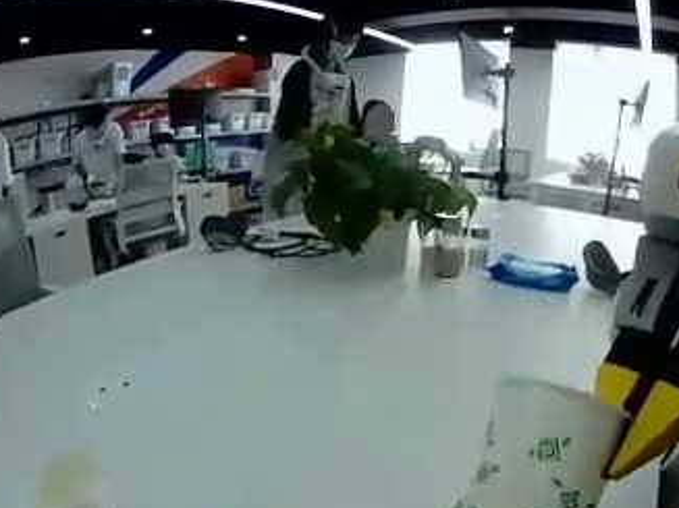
| the white table at <289, 380> camera depth | 51 cm. |
| the potted plant at <362, 193> range from camera | 82 cm. |
| viewer distance to the point at <661, 42> | 398 cm. |
| depth to the point at <266, 229> | 134 cm. |
